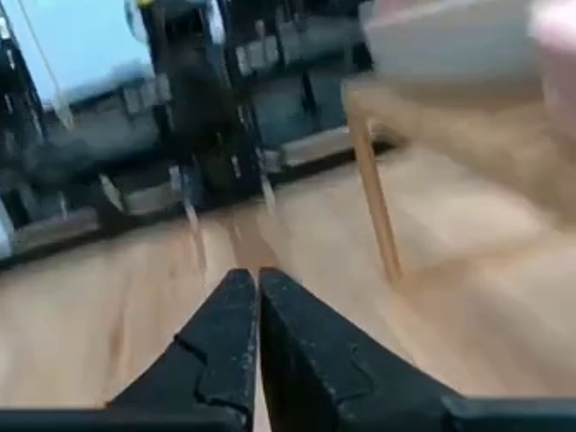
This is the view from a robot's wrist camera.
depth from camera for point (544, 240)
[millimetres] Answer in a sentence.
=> Seen from the camera, point (544, 240) lies at a depth of 494 mm.
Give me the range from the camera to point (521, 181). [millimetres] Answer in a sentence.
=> Measured from the camera, point (521, 181) is 219 mm away.
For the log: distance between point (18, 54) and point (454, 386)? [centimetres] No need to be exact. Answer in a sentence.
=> The 3D distance between point (18, 54) and point (454, 386) comes to 328 cm.
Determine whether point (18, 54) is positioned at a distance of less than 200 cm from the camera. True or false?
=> False
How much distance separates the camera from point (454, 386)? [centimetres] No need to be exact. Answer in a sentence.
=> Measured from the camera, point (454, 386) is 36 cm away.
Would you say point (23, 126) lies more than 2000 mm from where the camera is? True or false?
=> True
